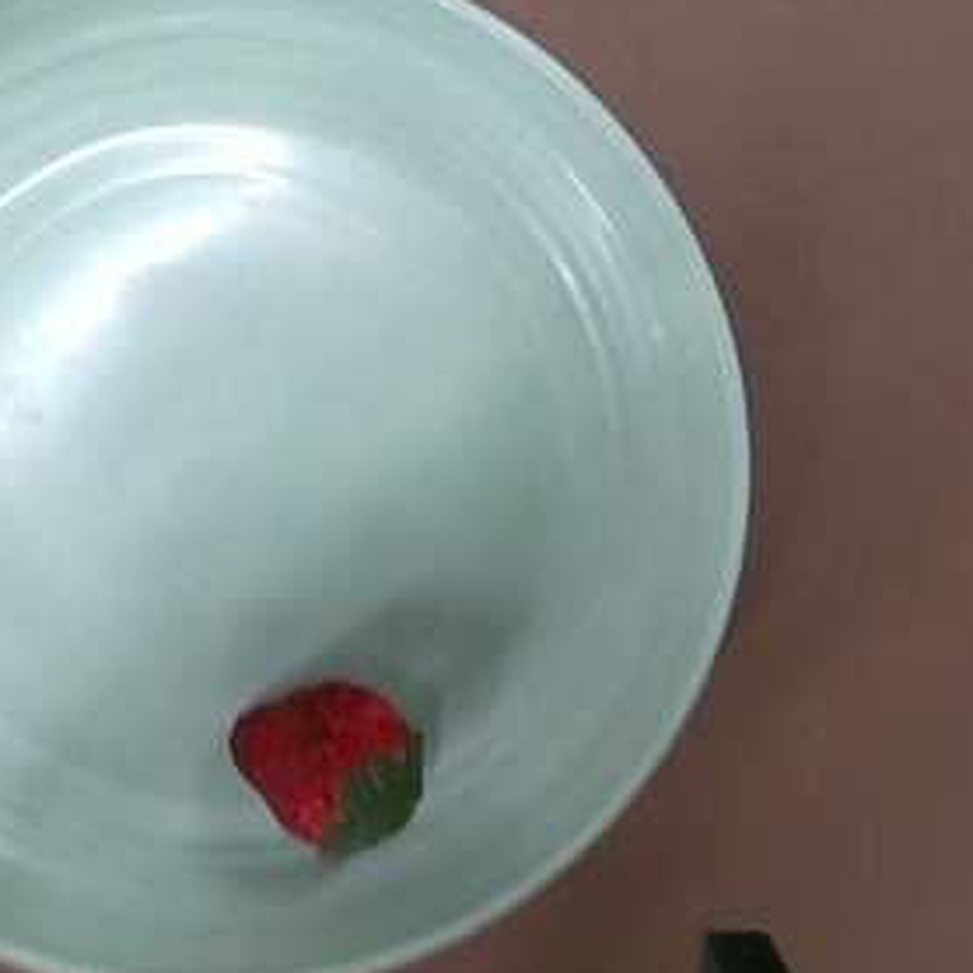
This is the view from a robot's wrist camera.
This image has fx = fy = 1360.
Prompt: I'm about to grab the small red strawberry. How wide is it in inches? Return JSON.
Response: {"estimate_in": 1.2}

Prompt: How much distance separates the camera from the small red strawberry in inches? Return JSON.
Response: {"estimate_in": 10.0}

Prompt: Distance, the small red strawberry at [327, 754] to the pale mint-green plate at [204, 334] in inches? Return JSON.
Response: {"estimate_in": 3.3}

